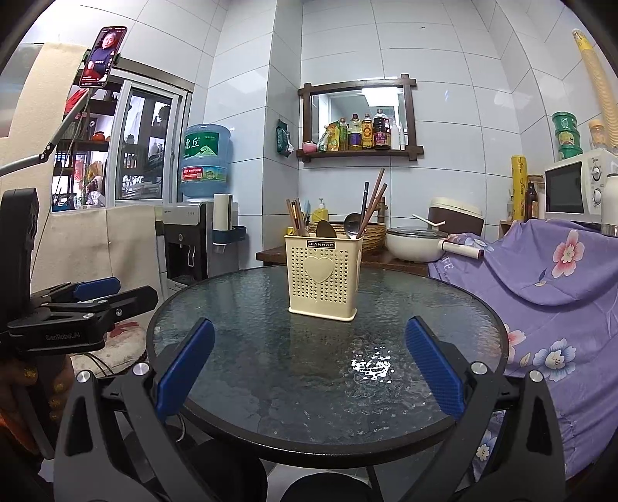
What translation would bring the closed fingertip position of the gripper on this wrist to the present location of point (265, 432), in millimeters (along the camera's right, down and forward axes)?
(-43, 140, 47)

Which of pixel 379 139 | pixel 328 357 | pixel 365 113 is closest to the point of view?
pixel 328 357

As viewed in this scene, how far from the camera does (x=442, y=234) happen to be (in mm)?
880

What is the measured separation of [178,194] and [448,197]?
1.571 m

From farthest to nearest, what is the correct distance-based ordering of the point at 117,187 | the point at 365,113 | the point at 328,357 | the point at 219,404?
the point at 365,113 > the point at 117,187 > the point at 328,357 > the point at 219,404

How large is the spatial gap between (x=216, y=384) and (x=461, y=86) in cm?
175.1

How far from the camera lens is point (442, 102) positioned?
1.069 meters

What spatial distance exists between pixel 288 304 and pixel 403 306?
25.8 cm

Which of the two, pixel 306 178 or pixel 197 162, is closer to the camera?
pixel 197 162

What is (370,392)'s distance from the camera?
23.6 centimetres

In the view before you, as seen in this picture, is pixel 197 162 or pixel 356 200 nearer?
pixel 197 162

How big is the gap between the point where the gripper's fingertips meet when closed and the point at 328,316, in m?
0.329

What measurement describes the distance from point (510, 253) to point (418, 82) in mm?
1135

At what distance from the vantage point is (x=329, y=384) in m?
0.256

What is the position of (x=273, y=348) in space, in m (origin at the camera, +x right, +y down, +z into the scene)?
(-0.054, 0.150, 0.339)

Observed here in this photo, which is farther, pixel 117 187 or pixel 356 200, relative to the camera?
pixel 356 200

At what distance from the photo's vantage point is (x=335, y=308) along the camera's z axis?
1.431 feet

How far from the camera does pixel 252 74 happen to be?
1096 millimetres

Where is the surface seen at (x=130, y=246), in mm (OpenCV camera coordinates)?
(-892, -14, 943)

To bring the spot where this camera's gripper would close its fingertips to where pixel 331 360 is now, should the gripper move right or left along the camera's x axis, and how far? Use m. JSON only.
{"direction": "right", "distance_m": 0.030}

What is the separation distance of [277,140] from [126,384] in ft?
4.419

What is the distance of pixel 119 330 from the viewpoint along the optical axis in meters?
0.474

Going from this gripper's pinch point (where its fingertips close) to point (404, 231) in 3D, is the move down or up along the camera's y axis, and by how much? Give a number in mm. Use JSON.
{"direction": "up", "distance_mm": 109}

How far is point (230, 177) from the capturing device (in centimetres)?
123.6

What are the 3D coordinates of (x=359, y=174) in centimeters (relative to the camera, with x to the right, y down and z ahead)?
(30.3, -45.0, 135.6)

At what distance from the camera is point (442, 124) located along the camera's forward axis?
1102mm

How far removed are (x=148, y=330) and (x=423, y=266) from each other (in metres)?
0.922
